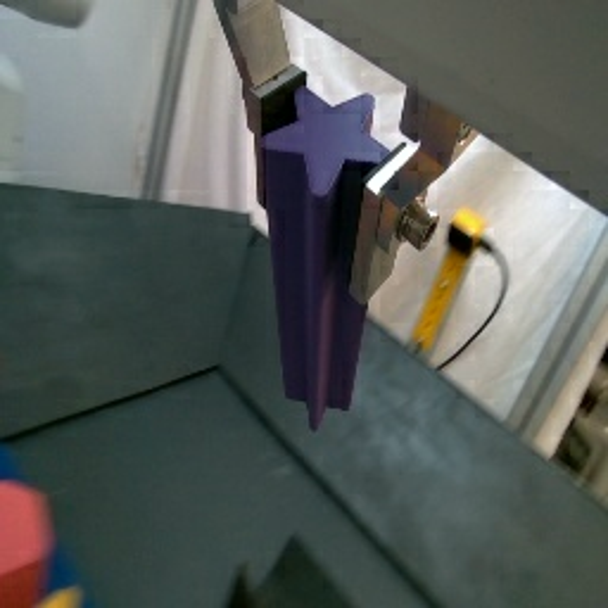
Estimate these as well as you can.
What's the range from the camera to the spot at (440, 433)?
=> 52 cm.
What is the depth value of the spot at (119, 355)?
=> Close to 48 cm.
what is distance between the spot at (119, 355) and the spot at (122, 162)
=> roughly 66 cm
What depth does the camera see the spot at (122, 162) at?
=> I'd estimate 99 cm.
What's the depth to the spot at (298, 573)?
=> Roughly 38 cm.
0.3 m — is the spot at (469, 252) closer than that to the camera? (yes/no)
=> no
